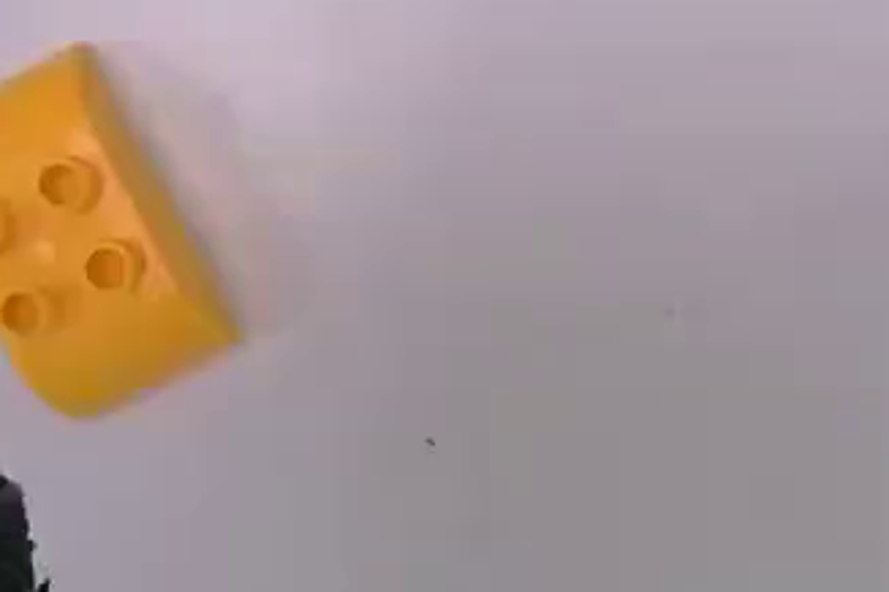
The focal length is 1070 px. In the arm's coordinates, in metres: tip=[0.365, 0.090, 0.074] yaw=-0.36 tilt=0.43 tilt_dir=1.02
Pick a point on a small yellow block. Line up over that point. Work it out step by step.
Small yellow block: pixel (53, 210)
Spot straight below the gripper: (494, 303)
Error right in the image: about -0.074 m
Error up in the image: about 0.021 m
Image right, in the arm's axes = (cos(yaw), sin(yaw)) = (cos(-0.36), sin(-0.36)) = (0.936, -0.352)
Image up, in the arm's axes = (-sin(yaw), cos(yaw)) = (0.352, 0.936)
Move = error right * image right + error up * image up = -0.074 * (0.936, -0.352) + 0.021 * (0.352, 0.936) = (-0.062, 0.046) m
New position = tip + move = (0.365, 0.090) + (-0.062, 0.046) = (0.303, 0.136) m
Length of the move = sqrt((-0.062)^2 + 0.046^2) = 0.077 m
Lined up to begin with (within 0.02 m)? 0.077 >= 0.02, so no
